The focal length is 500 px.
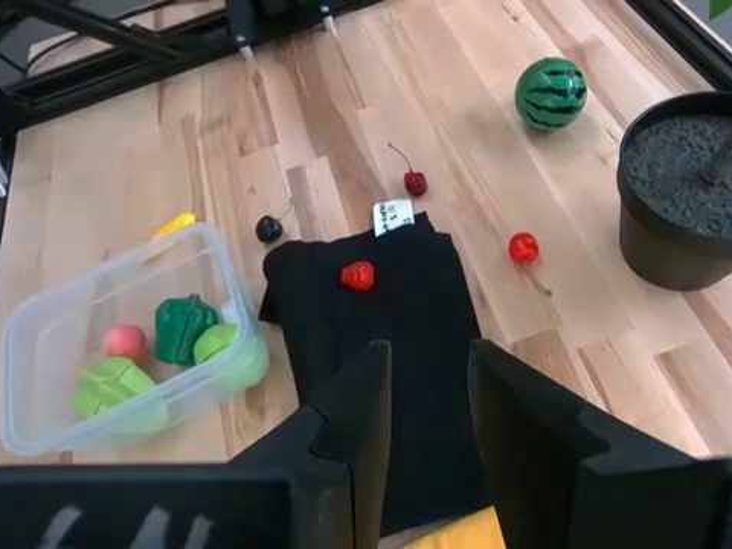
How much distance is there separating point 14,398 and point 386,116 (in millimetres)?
398

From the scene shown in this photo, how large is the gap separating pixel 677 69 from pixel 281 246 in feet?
1.363

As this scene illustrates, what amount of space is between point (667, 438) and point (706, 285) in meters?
0.119

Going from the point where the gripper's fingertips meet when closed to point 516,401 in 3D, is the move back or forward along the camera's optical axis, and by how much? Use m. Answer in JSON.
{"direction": "back", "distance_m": 0.034}

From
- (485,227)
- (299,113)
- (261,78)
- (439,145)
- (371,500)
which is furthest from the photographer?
(261,78)

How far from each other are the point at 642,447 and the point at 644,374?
0.324 m

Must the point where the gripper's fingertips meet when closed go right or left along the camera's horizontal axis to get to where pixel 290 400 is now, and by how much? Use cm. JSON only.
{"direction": "left", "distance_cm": 7.4}

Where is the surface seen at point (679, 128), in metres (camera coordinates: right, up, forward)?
(0.218, 0.101, 0.331)

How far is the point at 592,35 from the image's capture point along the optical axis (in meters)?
0.510

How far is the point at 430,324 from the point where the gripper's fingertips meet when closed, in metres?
0.272

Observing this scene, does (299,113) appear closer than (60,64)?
Yes

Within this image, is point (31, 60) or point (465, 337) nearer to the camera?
point (465, 337)

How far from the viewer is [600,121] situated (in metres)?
0.452

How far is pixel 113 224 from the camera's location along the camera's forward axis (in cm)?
51.9

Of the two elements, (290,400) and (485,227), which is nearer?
(290,400)

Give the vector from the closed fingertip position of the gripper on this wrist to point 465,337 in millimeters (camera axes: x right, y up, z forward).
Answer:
(59, -29, 260)

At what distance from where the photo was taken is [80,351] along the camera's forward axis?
1.437 ft

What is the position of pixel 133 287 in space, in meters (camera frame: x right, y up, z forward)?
(-0.182, -0.010, 0.395)

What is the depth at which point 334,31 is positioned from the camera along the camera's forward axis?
1.995 ft

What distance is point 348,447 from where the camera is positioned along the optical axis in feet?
0.202

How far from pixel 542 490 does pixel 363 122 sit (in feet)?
1.607

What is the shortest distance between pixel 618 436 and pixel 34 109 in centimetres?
75.1

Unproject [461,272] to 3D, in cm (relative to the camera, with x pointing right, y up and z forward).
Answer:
(7.8, 0.2, 39.9)

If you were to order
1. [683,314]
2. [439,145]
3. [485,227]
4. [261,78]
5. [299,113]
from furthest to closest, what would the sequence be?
[261,78] → [299,113] → [439,145] → [485,227] → [683,314]

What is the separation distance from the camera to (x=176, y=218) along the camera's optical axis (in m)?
0.491

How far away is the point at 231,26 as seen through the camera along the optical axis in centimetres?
60.4

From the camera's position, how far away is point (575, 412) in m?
0.069
